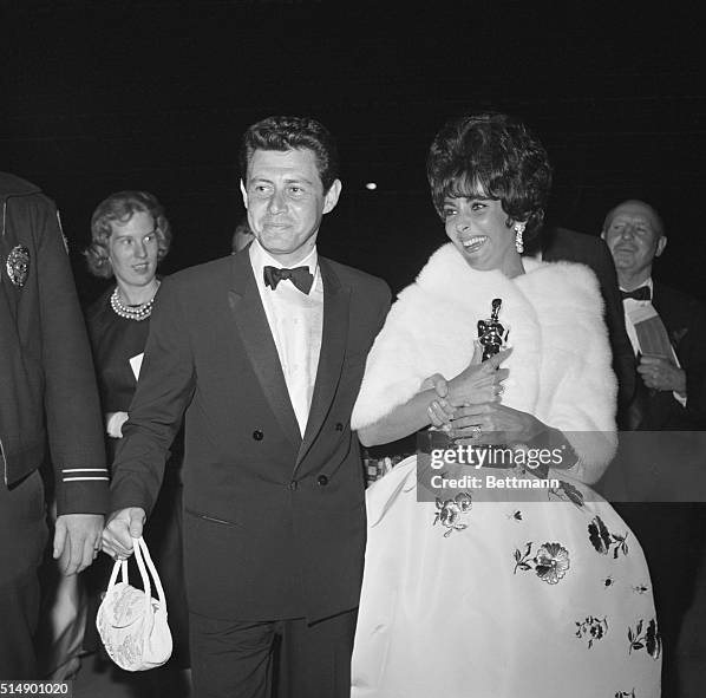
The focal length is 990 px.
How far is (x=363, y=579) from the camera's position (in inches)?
90.6

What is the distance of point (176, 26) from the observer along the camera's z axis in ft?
10.1

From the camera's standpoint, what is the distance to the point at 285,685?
7.76 feet

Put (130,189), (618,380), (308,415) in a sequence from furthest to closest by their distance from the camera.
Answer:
(130,189)
(618,380)
(308,415)

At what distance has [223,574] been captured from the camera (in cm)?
222

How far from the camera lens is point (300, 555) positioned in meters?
2.22

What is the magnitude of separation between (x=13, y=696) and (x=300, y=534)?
2.39ft

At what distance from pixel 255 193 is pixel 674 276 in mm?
1505

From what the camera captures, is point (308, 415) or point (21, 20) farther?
point (21, 20)

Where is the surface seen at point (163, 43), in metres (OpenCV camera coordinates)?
(-0.59, -0.95, 3.07)

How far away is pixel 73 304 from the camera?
2.11m

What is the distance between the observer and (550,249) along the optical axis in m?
2.43

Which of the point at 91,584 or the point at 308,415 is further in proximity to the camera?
the point at 91,584

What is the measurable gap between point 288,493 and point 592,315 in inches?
31.8

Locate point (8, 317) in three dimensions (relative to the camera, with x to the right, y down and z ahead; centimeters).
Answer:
(-71, -7, 203)

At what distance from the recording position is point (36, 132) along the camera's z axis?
3.14 meters

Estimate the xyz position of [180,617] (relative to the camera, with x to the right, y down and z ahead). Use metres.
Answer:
(-0.57, 0.89, 3.28)

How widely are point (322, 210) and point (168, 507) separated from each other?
1.40m

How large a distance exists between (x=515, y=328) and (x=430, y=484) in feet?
1.34

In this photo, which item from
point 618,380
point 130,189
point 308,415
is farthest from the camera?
point 130,189

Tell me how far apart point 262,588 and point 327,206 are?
2.91 ft

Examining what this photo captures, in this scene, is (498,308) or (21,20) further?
(21,20)

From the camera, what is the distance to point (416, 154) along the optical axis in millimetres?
2986
